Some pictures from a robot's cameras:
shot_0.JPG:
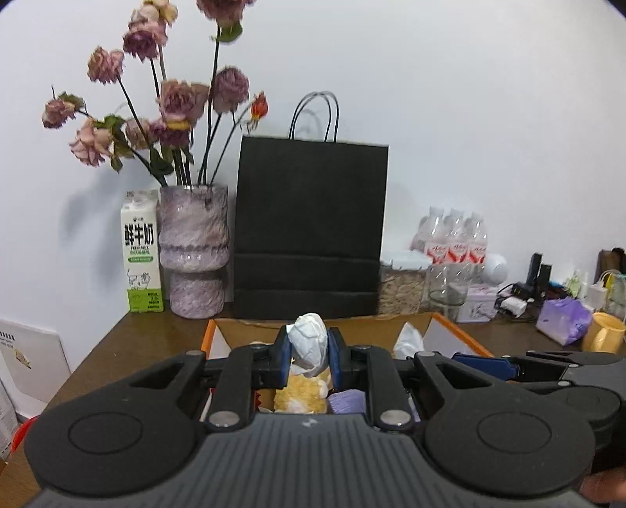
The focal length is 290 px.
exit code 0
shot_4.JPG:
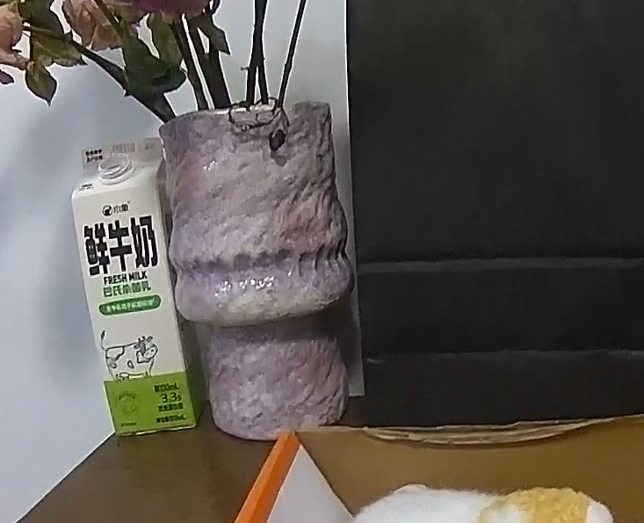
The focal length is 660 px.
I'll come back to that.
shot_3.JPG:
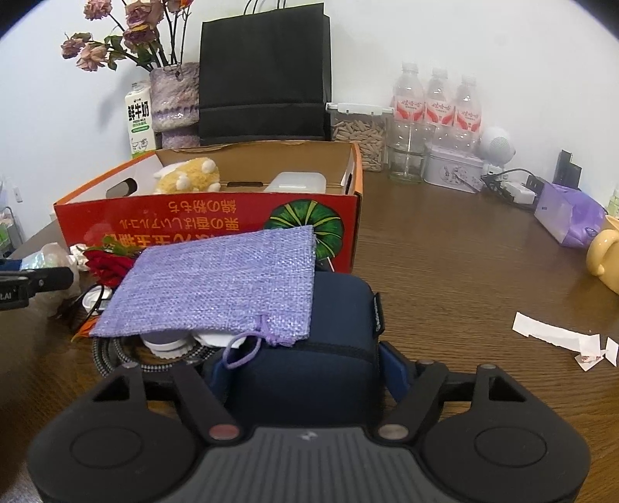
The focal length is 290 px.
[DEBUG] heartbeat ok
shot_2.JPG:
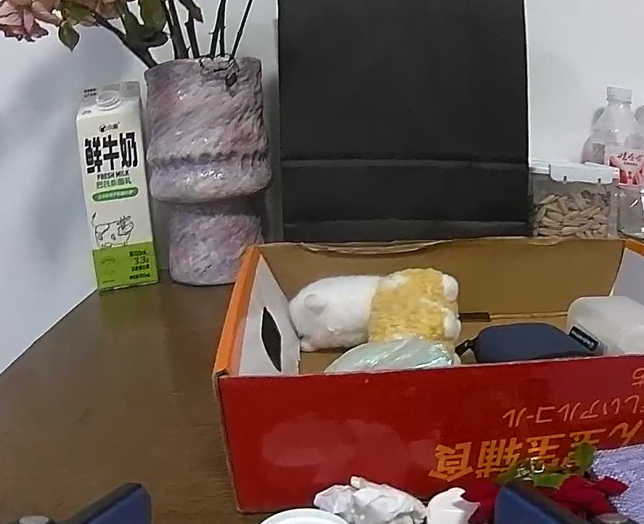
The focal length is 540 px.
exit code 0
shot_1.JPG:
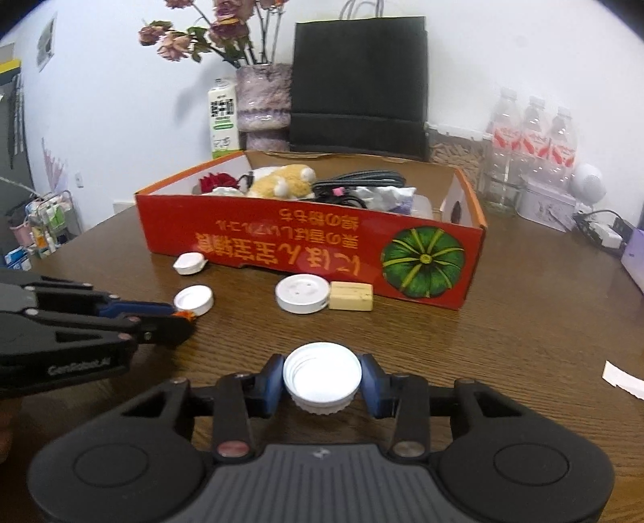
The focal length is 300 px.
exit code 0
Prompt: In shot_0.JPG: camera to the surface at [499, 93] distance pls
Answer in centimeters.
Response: Estimated at 56.0 centimetres.

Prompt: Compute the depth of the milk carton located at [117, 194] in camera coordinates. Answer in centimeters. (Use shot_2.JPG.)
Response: That's 57.3 centimetres.

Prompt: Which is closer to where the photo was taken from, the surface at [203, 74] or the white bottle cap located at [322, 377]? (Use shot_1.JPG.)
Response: Closer: the white bottle cap located at [322, 377]

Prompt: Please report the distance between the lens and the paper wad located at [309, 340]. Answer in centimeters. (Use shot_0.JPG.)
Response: The paper wad located at [309, 340] sits about 12.8 centimetres away.

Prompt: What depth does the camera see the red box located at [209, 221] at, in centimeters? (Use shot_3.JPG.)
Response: Roughly 21.2 centimetres.

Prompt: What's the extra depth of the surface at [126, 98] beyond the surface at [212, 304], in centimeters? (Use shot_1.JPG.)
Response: 52.7 centimetres farther.

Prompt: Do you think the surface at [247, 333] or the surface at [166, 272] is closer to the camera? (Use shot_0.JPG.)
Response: That would be the surface at [247, 333].

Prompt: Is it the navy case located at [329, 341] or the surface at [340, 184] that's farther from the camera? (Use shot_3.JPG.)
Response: I'd go with the surface at [340, 184].

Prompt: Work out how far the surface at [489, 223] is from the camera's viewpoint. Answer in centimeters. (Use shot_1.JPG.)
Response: Roughly 38.3 centimetres from the viewpoint.

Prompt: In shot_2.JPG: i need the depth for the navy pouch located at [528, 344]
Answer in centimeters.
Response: The navy pouch located at [528, 344] sits about 32.5 centimetres away.

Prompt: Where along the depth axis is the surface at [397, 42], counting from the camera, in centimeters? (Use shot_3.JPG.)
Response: 41.9 centimetres from the camera.

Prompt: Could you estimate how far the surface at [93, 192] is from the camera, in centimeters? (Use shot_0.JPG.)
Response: The depth is 52.9 centimetres.

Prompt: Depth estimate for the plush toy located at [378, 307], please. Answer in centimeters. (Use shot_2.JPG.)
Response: Depth: 34.3 centimetres.

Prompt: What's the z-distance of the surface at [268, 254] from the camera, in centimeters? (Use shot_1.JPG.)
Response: Around 24.6 centimetres.

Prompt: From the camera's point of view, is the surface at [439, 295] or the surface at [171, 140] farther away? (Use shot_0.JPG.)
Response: the surface at [439, 295]

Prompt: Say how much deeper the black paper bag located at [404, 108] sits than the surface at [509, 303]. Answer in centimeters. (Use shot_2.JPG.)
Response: It's 8.9 centimetres deeper.

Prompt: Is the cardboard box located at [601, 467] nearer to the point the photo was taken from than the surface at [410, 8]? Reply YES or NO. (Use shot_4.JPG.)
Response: YES

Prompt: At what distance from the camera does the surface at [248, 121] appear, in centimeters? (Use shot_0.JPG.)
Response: Around 34.3 centimetres.

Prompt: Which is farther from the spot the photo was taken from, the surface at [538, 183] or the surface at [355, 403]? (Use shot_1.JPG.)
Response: The surface at [538, 183] is the farther one.

